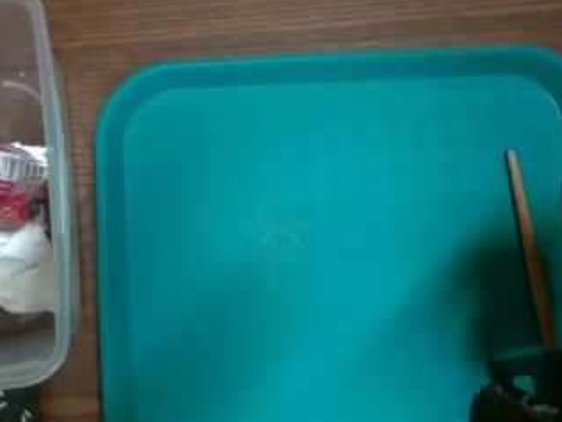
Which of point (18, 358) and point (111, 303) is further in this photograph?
point (111, 303)

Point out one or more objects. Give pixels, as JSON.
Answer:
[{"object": "clear tub", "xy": [45, 91]}]

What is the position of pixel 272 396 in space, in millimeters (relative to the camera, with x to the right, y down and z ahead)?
(-6, 109, 346)

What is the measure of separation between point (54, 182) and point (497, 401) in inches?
8.18

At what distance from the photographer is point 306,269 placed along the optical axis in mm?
355

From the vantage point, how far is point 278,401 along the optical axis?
346 mm

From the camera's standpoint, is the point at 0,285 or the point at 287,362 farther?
the point at 287,362

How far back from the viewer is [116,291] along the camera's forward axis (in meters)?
0.334

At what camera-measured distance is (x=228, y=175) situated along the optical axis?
35.3 centimetres

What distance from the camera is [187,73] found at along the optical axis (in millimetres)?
346

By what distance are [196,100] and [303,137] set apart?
0.229 feet

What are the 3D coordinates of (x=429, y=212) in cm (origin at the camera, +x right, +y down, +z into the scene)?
(8.9, 0.1, 37.0)

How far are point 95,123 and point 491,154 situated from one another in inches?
9.76

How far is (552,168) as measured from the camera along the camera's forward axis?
0.386 metres

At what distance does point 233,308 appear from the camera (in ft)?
1.138

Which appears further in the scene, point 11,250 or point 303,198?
point 303,198

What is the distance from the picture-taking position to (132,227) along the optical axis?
0.342 m

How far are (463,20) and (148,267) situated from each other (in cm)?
25.5
